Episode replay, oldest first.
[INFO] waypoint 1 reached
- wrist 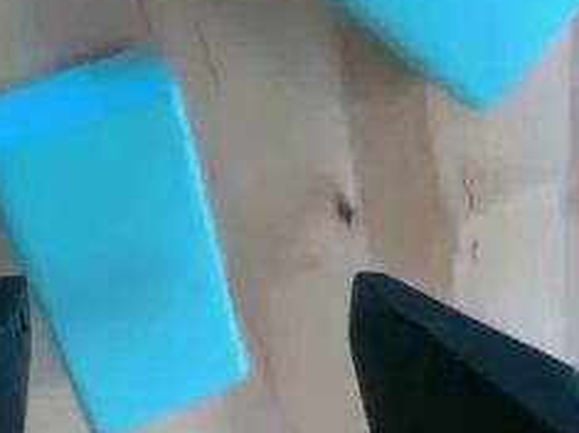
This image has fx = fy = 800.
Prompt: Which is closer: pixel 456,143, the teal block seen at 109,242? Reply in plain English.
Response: The nearer one is the teal block seen at 109,242.

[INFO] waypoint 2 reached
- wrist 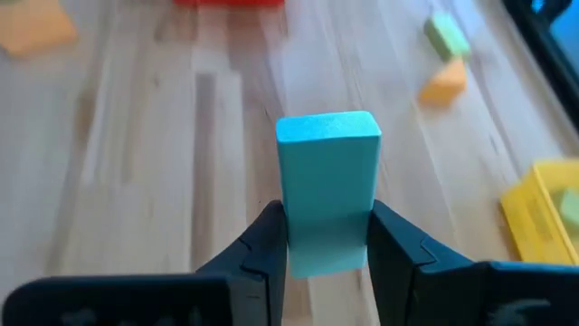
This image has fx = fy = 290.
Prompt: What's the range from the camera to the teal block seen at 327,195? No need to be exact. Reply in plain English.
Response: It's about 9 cm away.

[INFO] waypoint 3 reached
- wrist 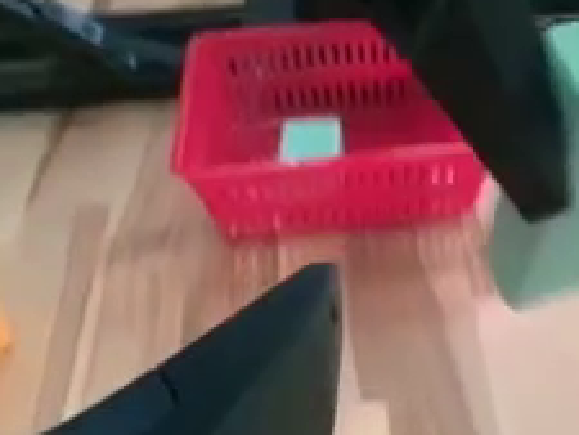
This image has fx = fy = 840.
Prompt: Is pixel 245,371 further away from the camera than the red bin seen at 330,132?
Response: No.

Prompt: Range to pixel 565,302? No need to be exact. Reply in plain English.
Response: Roughly 38 cm.

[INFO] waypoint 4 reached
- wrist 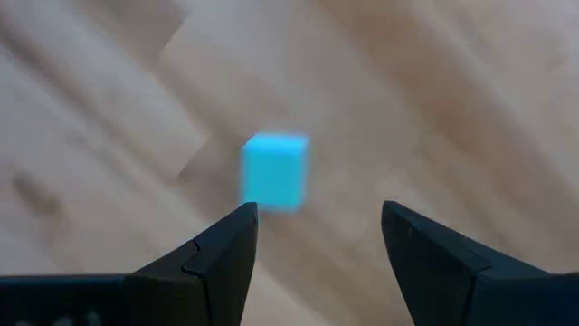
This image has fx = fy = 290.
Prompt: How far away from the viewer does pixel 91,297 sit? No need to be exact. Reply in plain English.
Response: Pixel 91,297 sits about 4 cm away.

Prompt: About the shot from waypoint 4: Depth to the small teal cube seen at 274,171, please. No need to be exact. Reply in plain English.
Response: Its depth is about 14 cm.

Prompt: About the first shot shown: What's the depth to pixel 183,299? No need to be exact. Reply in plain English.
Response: That's 13 cm.

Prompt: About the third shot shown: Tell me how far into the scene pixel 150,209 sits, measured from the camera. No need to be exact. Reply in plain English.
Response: Estimated at 46 cm.

